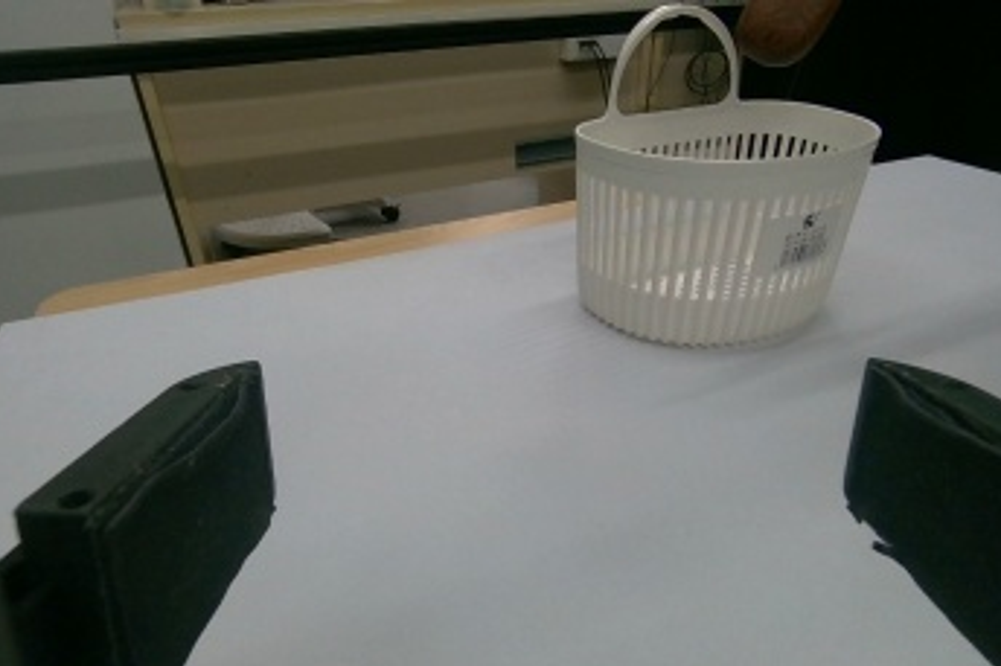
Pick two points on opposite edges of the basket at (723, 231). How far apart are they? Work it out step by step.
True size ≈ 14.4 cm
Edges: (577, 142), (848, 232)
Size in pixels = √((848 − 577)² + (232 − 142)²) = 286 px
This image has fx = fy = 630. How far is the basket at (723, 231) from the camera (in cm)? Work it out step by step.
Distance = focal length × true size / size in pixels = 630 × 14.4 / 286 = 31.7 cm
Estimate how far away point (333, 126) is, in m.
1.377
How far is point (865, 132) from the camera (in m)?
0.326
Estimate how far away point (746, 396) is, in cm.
29.4
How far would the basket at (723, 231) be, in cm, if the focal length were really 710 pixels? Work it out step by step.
Distance = focal length × true size / size in pixels = 710 × 14.4 / 286 = 35.7 cm
